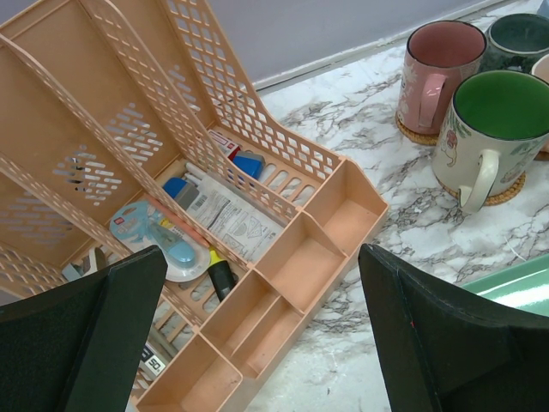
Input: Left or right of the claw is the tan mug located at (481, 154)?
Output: I'm going with right.
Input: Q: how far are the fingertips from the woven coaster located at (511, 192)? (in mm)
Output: Estimated at 399 mm.
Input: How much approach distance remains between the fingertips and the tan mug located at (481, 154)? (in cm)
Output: 18.2 cm in the pointing direction.
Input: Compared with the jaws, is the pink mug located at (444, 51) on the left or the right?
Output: I'd say right.
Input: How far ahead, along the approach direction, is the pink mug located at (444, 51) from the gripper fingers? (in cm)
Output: 33.9 cm ahead.
